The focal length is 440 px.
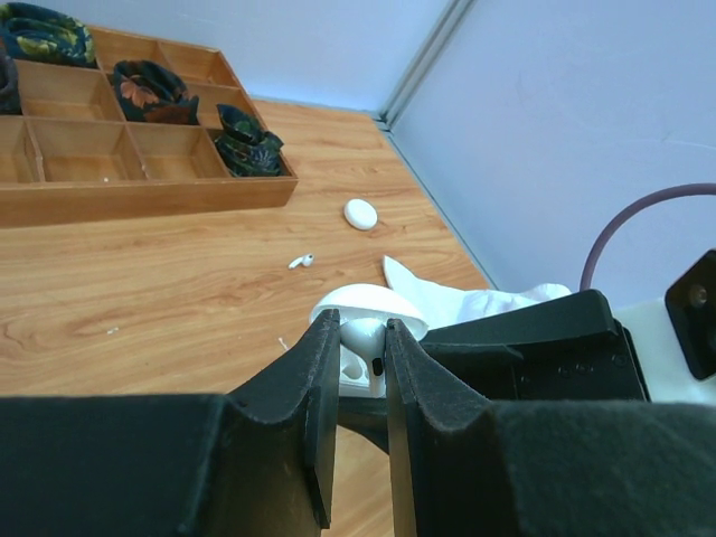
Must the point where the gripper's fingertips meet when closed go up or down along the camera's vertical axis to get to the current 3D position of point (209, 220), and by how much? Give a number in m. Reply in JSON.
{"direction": "up", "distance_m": 0.077}

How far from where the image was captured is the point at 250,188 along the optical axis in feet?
1.64

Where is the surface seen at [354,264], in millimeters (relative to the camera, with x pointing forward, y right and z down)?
(566, -14, -10)

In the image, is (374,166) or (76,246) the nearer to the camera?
(76,246)

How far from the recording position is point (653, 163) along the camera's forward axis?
59.1cm

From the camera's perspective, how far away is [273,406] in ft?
0.24

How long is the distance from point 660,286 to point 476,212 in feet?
1.05

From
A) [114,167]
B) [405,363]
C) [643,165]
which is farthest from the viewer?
[643,165]

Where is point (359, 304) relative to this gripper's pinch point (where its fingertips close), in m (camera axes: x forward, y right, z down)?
(0.014, -0.001, -0.006)

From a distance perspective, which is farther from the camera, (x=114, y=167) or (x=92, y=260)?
(x=114, y=167)

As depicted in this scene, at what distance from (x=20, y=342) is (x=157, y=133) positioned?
0.26m

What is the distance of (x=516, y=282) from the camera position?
0.77m

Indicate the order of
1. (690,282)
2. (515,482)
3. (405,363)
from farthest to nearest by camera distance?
(690,282) > (405,363) > (515,482)

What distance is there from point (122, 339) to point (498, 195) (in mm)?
628

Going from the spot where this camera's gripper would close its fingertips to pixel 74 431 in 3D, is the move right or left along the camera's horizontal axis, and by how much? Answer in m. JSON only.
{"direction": "left", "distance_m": 0.021}

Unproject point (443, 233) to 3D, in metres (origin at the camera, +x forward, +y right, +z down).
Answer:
(0.720, 0.129, -0.064)

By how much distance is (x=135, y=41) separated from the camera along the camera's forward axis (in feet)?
1.81

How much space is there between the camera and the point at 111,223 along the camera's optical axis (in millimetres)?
427

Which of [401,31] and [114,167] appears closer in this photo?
[114,167]

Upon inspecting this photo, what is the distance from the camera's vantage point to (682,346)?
0.17 m

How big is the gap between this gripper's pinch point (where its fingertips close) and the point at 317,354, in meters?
0.04

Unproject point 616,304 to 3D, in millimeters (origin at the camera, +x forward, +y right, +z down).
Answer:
(653, 380, 49)

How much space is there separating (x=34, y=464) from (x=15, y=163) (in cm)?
49.8

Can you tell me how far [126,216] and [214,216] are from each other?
0.09 m

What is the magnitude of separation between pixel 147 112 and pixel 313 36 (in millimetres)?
339

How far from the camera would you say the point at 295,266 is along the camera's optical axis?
51.3cm

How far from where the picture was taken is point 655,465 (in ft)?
0.10
